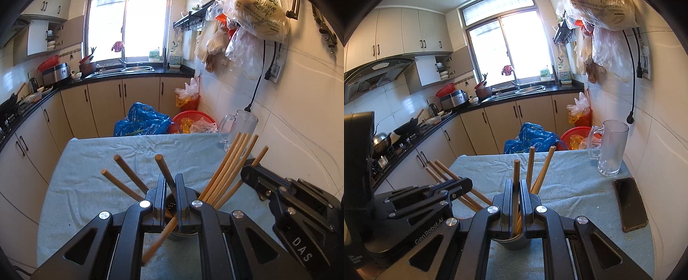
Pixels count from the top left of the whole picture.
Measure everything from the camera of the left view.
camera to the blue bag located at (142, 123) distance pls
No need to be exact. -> From the viewpoint of this photo, the blue bag located at (142, 123) is 78 centimetres away.
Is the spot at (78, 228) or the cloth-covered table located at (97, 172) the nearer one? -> Comparing how far the spot at (78, 228) and the cloth-covered table located at (97, 172) are from the camera, the nearer is the spot at (78, 228).
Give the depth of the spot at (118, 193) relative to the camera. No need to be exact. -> The spot at (118, 193) appears at a camera distance of 29 centimetres.
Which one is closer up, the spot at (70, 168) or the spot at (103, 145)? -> In the comparison between the spot at (70, 168) and the spot at (103, 145), the closer to the camera is the spot at (70, 168).
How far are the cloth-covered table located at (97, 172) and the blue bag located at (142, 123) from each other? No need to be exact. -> The blue bag located at (142, 123) lies at a distance from the cloth-covered table located at (97, 172) of about 49 centimetres.
